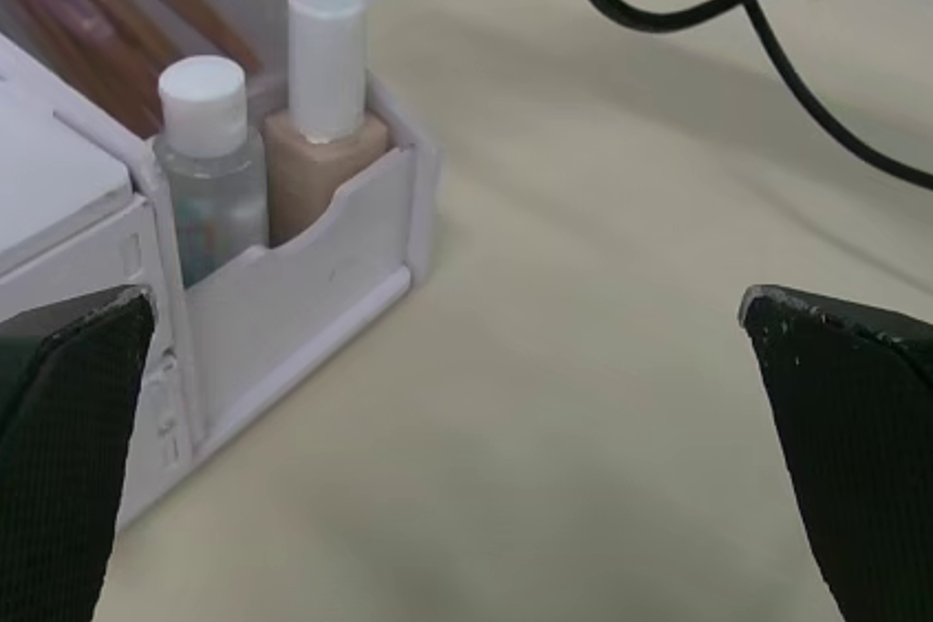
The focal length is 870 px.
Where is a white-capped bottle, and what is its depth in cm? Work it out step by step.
Location: (210, 151)
Edges: (189, 60), (233, 259)
Size in pixels = sqrt((233 - 189)^2 + (259 - 60)^2) = 204 px
True size: about 5.8 cm
Distance = focal length * true size / size in pixels = 870 * 5.8 / 204 = 24.7 cm
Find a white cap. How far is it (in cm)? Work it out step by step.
Location: (201, 89)
Edges: (199, 59), (209, 158)
Size in pixels = sqrt((209 - 199)^2 + (158 - 59)^2) = 100 px
True size: about 2.7 cm
Distance = focal length * true size / size in pixels = 870 * 2.7 / 100 = 23.5 cm
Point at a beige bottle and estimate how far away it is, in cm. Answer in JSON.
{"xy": [323, 140], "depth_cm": 27.8}
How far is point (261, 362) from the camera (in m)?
0.274
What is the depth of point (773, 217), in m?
0.374
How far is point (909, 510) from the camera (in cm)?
7.1
